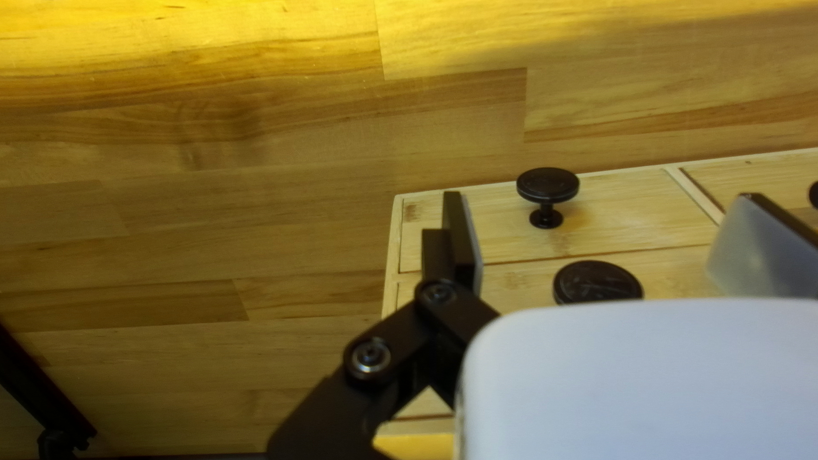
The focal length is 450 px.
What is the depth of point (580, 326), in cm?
7.4
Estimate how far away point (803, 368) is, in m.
0.07
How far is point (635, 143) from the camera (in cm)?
26.3
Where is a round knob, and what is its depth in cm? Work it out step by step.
Location: (592, 280)
Edges: (553, 284), (635, 277)
Span in the image = sqrt((635 - 553)^2 + (284 - 277)^2) = 82 px
Physical span: about 2.9 cm
Depth = focal length * physical span / span in the image = 450 * 2.9 / 82 = 15.9 cm
